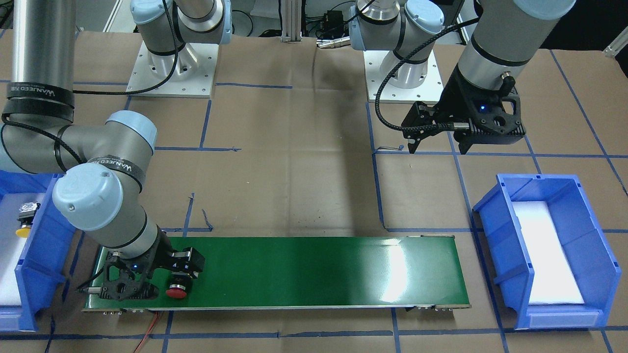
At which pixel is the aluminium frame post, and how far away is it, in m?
(292, 10), 1.089 m
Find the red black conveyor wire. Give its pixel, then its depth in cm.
(156, 314), 73.4 cm
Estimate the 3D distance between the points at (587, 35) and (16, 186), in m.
2.644
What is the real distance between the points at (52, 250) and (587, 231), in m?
1.186
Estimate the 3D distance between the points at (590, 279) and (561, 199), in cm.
19.3
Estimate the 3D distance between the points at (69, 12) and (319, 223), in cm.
63.5
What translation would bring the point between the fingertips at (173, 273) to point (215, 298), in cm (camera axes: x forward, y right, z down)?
0.9, 8.1, 5.3
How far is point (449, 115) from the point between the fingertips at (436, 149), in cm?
10.1
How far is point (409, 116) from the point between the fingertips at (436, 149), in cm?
10.3
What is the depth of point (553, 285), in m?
0.786
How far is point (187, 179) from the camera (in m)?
0.913
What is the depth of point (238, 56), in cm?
115.8
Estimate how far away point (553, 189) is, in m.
0.846
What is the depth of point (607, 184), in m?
0.970
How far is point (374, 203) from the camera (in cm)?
90.4
